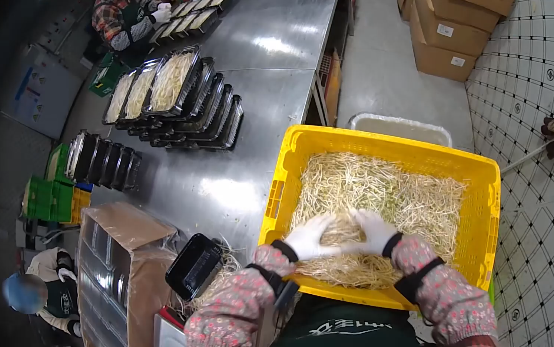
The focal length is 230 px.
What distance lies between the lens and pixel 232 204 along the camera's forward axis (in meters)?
0.657

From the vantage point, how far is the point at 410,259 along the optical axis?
1.136 feet

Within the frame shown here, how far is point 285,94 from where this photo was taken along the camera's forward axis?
0.710 metres

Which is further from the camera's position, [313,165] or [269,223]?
[313,165]

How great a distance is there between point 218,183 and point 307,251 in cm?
35.1

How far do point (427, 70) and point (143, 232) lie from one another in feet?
6.713

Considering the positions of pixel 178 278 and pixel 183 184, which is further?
pixel 183 184

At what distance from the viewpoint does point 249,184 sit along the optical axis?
65.3 centimetres

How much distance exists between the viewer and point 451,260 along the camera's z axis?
0.507 meters

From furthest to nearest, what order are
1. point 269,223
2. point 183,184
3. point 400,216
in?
point 183,184 → point 400,216 → point 269,223

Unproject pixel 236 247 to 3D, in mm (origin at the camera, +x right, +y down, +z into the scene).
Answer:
(-118, 208, 622)

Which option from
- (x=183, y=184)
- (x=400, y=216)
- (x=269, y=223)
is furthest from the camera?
(x=183, y=184)

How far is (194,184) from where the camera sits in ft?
2.385

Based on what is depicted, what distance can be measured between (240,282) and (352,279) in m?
0.268

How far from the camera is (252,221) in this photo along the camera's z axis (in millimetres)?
627

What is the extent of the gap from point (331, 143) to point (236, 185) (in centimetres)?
29.6

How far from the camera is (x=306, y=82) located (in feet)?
2.287

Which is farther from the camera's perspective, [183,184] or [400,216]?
[183,184]

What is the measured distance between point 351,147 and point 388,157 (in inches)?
4.72

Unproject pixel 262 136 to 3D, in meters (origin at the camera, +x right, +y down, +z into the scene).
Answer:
(-0.044, -0.112, 0.692)

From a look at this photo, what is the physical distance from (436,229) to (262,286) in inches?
21.02

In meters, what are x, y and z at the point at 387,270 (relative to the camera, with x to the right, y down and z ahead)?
(0.275, 0.243, 0.491)

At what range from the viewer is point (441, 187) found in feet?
1.872
